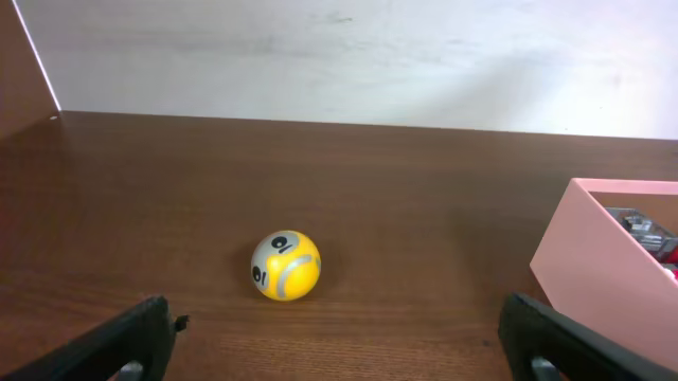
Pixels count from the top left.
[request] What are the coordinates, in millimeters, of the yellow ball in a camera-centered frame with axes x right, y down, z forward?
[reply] [-43, 54, 274]
